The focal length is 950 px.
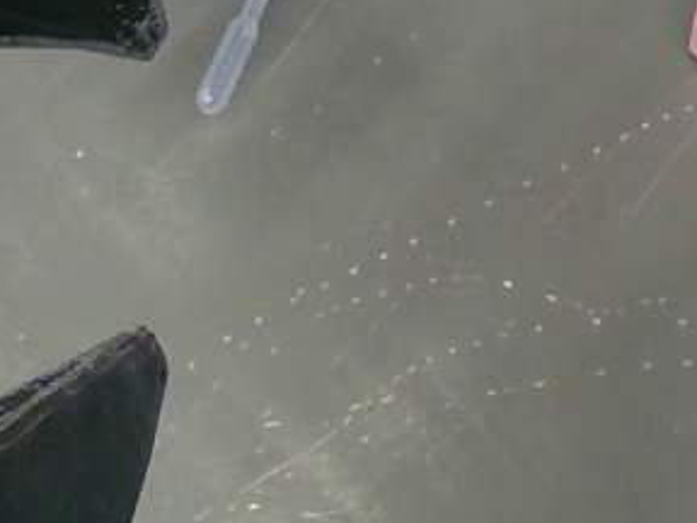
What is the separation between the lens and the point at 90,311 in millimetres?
364

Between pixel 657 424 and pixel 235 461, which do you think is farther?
pixel 235 461

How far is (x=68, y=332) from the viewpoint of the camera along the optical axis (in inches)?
14.31

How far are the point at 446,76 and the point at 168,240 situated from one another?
0.121 m

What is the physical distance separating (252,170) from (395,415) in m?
0.107

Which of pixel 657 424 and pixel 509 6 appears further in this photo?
pixel 509 6

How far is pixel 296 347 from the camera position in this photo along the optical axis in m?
0.342

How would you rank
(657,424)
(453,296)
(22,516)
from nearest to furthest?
(22,516) → (657,424) → (453,296)

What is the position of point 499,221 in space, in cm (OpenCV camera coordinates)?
(5.5, -1.4, 33.7)

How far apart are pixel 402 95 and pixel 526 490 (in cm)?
15.1

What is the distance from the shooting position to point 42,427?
0.369 feet

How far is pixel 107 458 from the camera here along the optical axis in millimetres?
132

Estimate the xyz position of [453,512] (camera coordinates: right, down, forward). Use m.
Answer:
(0.035, 0.083, 0.315)

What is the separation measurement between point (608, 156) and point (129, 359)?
0.772 feet

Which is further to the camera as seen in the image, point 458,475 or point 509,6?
point 509,6

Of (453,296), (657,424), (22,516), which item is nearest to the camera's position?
(22,516)

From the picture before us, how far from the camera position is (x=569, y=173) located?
335mm

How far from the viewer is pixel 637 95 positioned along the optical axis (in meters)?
0.337

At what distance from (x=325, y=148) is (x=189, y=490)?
131 mm

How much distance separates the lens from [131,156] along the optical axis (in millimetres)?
377

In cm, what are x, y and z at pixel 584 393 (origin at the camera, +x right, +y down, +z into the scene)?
(8.0, 4.4, 31.5)

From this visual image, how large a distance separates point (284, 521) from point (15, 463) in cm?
23.1

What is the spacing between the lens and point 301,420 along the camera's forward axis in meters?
0.335
